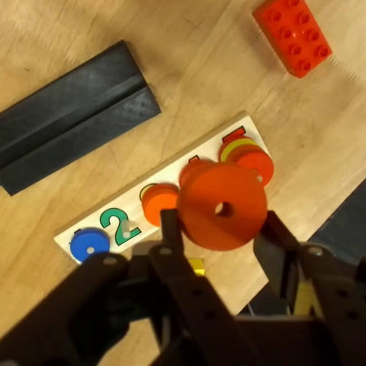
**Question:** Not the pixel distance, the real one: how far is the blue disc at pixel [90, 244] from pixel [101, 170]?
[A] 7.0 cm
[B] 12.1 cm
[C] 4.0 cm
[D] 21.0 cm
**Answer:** A

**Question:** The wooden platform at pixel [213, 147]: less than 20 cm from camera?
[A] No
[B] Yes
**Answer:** A

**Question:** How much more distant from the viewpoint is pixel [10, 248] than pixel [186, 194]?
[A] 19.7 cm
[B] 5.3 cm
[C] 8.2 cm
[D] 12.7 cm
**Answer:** A

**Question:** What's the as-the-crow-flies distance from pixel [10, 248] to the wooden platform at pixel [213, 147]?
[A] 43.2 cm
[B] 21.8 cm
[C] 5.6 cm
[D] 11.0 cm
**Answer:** B

